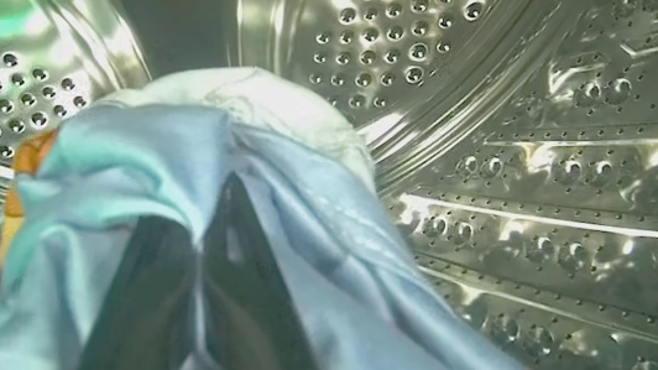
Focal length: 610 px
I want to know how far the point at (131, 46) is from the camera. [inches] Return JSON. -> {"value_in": 13.3}
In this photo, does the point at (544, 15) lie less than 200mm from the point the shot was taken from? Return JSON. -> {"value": false}
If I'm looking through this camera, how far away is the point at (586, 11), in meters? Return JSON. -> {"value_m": 0.347}
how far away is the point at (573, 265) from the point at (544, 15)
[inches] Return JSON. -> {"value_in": 5.6}
